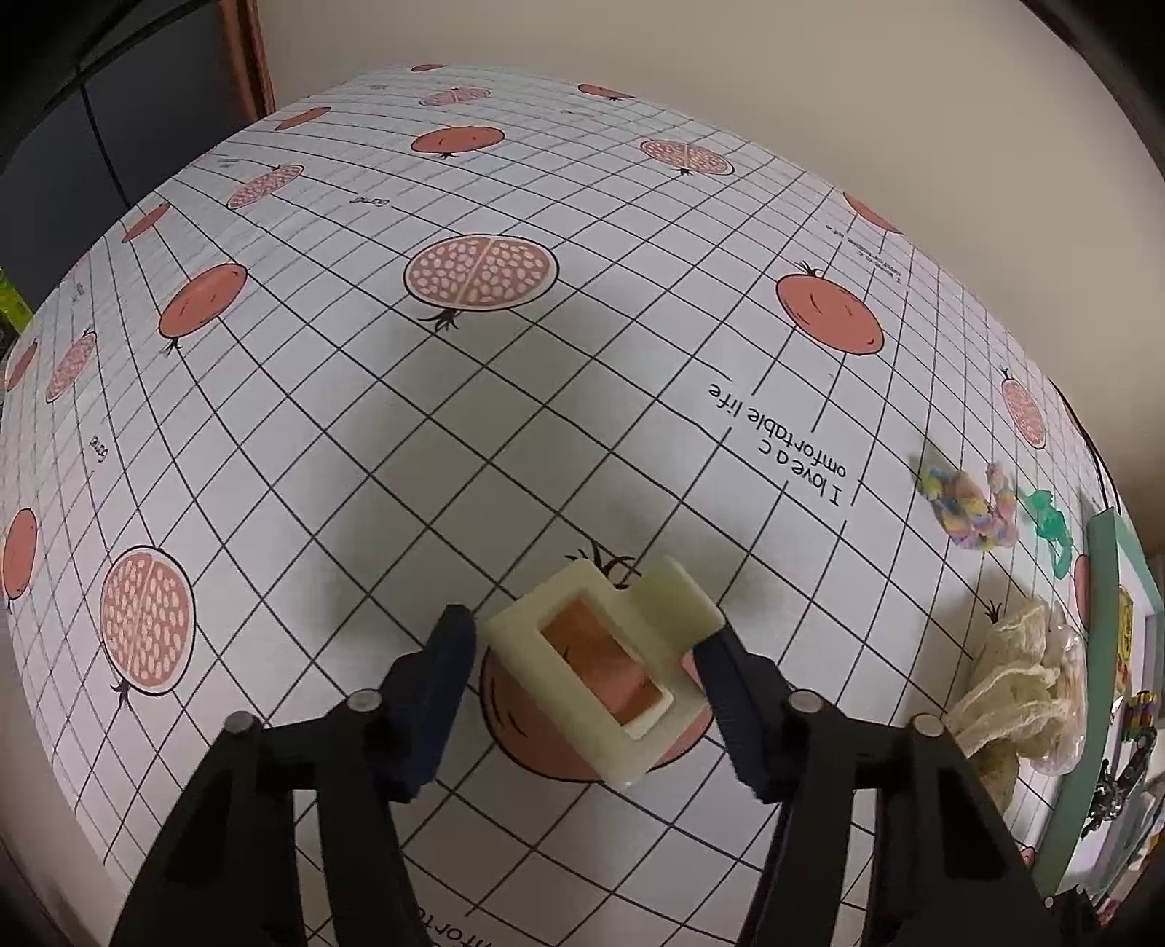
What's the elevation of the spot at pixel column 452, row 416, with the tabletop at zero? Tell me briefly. Measured up from the tabletop, the spot at pixel column 452, row 416 is at 0.0in.
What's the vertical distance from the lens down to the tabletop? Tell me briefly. The lens's height over the tabletop is 5.2in.
